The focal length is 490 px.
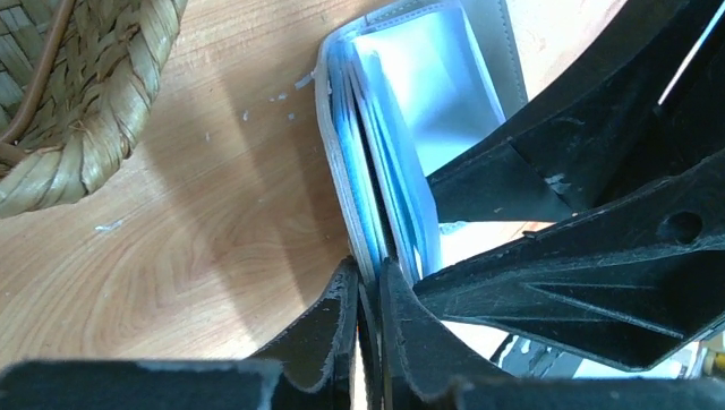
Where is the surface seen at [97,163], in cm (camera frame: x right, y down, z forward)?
(-3.7, -0.6, 7.0)

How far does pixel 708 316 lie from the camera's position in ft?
0.420

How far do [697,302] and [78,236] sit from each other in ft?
0.550

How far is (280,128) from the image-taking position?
0.169 m

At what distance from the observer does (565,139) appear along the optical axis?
6.21 inches

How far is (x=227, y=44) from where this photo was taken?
151 mm

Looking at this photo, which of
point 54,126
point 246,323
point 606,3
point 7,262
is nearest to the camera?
point 54,126

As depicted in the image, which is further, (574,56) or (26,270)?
(574,56)

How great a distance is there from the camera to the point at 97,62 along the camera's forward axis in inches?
3.52

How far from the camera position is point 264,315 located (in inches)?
6.99

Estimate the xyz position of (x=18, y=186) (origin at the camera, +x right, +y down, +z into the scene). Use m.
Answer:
(-0.044, -0.002, 0.064)

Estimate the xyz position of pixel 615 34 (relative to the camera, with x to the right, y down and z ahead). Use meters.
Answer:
(0.076, -0.051, 0.144)

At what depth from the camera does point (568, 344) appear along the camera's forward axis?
15.4 centimetres

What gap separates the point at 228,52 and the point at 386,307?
9.5 centimetres

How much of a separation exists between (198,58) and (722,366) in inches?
203.36

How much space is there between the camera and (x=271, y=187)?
171mm

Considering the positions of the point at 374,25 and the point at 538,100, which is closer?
the point at 538,100

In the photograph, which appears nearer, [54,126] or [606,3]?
[54,126]

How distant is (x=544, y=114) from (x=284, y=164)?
8.8 cm

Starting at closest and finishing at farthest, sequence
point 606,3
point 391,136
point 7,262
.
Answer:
point 7,262
point 391,136
point 606,3

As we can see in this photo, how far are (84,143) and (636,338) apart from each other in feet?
0.529

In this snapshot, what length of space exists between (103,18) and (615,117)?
14.2 centimetres

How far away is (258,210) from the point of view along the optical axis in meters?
0.169
